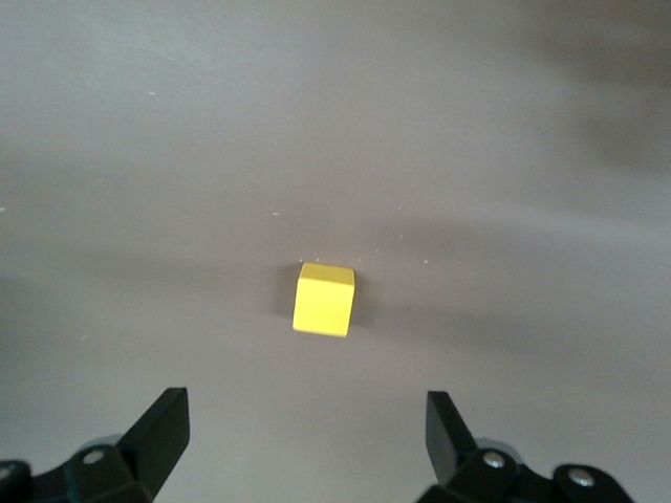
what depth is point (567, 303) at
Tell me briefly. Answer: Close to 40.6 cm.
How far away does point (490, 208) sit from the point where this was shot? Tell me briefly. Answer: Looks like 38.0 cm.
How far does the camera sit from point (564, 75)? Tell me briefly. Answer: Looks like 34.7 cm.
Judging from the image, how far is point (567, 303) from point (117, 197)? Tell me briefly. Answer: I get 45.3 cm.
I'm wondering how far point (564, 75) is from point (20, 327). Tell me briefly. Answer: roughly 58.2 cm
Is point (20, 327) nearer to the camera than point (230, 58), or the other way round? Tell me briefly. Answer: Point (230, 58) is nearer the lens.
